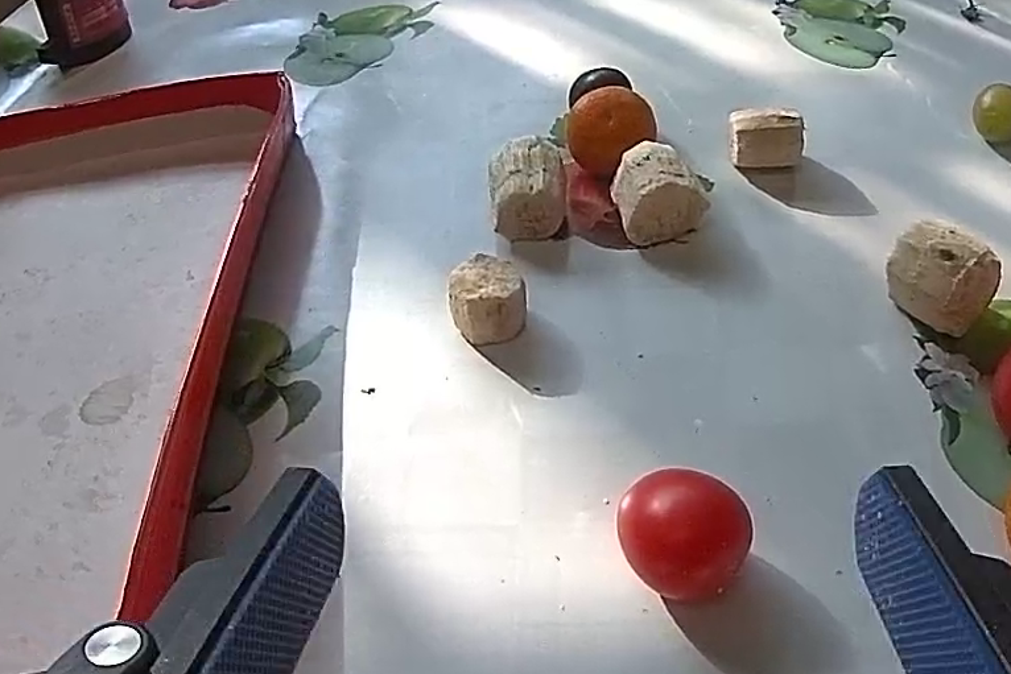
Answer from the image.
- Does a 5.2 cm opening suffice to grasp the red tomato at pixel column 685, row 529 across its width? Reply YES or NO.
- YES
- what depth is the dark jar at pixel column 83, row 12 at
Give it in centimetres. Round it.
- 42 cm
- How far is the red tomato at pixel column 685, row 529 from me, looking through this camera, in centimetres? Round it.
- 18 cm
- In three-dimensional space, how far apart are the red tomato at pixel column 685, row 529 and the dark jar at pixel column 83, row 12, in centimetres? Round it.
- 47 cm
